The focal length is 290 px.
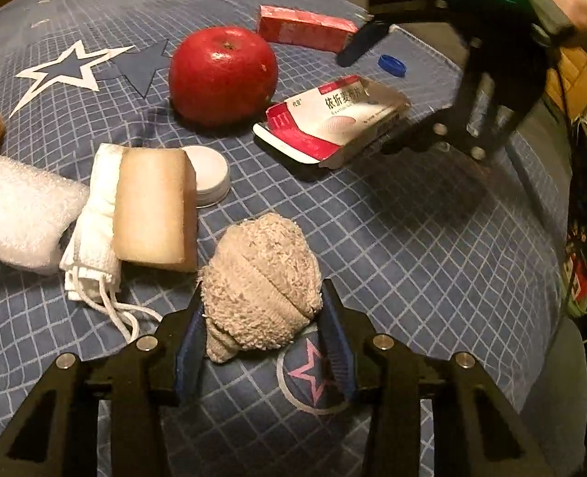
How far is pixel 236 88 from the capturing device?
155 mm

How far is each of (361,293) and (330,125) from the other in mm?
115

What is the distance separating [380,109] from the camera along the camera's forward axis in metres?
0.198

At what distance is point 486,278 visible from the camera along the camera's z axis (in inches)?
6.69

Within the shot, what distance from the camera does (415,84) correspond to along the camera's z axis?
0.299 metres

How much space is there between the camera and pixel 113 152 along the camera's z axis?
12.0 cm

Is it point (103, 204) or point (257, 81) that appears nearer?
point (103, 204)

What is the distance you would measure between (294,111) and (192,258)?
123 millimetres

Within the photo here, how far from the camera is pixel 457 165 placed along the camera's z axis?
0.709 ft

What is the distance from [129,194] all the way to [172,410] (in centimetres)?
8.8

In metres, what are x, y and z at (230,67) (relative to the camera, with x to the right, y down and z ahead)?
(-0.036, -0.103, 0.146)

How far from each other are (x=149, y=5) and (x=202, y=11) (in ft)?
0.330

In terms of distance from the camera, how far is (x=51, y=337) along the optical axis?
0.088 meters

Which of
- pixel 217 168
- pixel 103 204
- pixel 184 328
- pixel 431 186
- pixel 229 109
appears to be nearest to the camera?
pixel 184 328

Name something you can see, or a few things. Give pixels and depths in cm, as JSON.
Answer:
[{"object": "beige rolled sock", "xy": [259, 286], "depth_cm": 8.9}]

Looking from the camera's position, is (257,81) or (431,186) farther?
(431,186)

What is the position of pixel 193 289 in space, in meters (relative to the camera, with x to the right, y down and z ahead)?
(-0.043, 0.023, 0.117)

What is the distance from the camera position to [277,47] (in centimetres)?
26.3
